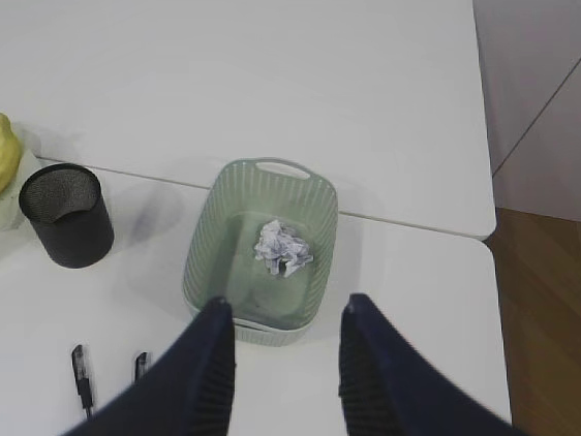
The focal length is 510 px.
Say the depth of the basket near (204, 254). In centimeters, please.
approximately 59.4 centimeters
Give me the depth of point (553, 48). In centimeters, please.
approximately 110.1 centimeters
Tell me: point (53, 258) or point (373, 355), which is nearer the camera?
point (373, 355)
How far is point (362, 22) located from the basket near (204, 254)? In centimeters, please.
approximately 58.4 centimeters
